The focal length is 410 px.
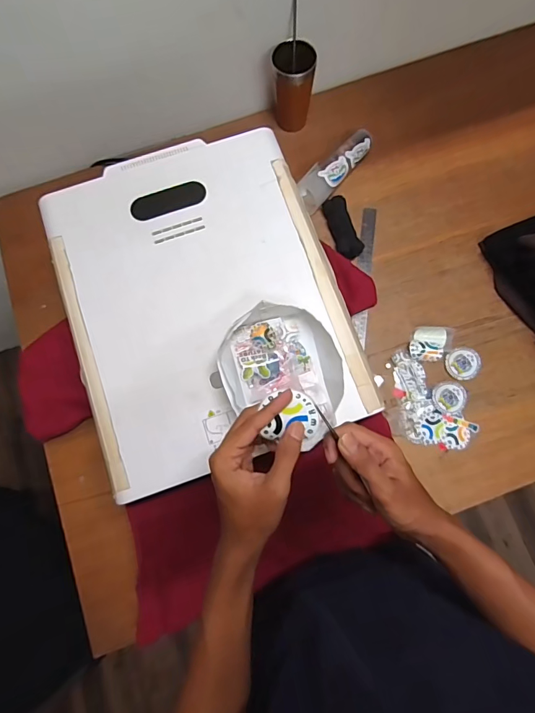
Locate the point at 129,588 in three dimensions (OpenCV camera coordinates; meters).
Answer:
(-0.246, 0.413, 0.723)

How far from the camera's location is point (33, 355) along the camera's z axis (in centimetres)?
74.2

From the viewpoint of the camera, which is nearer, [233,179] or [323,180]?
[233,179]

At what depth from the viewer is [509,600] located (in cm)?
36.5

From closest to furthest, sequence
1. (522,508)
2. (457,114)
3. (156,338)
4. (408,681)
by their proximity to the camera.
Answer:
(408,681) < (156,338) < (457,114) < (522,508)

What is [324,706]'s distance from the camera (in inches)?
11.91

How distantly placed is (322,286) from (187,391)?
0.838 ft

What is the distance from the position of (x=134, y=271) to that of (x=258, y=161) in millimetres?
270

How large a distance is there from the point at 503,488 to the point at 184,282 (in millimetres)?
658

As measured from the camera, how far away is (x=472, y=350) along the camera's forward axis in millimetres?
760

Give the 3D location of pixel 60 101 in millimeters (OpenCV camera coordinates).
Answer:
(-451, -558, 889)

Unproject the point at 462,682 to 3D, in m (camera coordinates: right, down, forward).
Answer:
(0.150, 0.251, 0.314)

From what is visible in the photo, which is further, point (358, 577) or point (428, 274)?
point (428, 274)

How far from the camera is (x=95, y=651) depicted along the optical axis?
0.66m

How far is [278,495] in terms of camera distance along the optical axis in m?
0.36

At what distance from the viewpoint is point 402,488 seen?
38.2cm

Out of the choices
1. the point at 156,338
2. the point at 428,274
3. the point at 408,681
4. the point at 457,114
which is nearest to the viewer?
the point at 408,681

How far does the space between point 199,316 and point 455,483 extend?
533mm

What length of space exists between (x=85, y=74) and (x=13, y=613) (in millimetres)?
1673

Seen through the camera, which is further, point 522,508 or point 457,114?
point 522,508

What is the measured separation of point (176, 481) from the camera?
567 millimetres

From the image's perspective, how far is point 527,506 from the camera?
143.4 cm

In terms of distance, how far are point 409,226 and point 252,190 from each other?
0.35 metres
